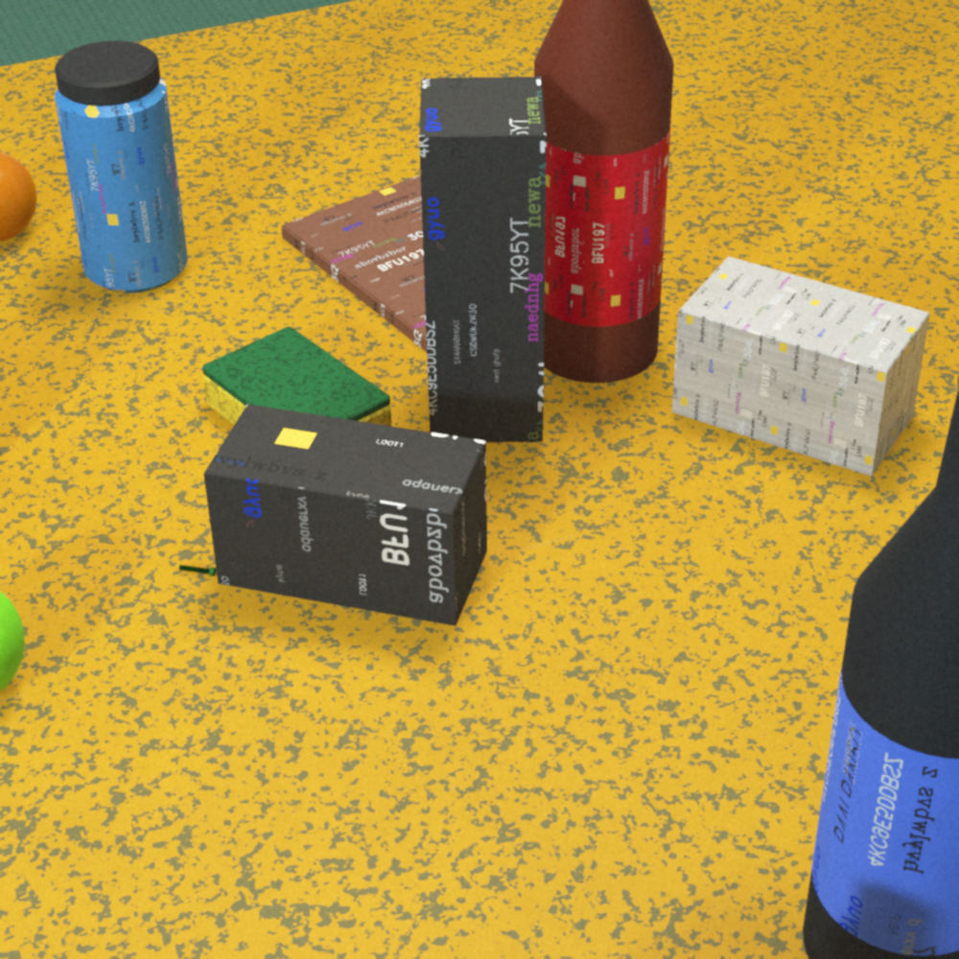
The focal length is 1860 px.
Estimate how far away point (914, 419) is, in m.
1.064
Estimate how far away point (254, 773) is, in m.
0.856
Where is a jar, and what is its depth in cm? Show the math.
Pixel: (121, 165)
Opposite edges: (102, 41), (143, 290)
Apparent size = sqrt((143 - 102)^2 + (290 - 41)^2) = 252 px
Actual size: about 15.4 cm
Depth = focal length * actual size / apparent size = 1860 * 15.4 / 252 = 113.7 cm
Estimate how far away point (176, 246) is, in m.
1.176
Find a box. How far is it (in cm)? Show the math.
Pixel: (484, 255)
Opposite edges: (424, 259), (544, 259)
Apparent size = 544 - 424 = 120 px
Actual size: about 6.3 cm
Depth = focal length * actual size / apparent size = 1860 * 6.3 / 120 = 97.7 cm
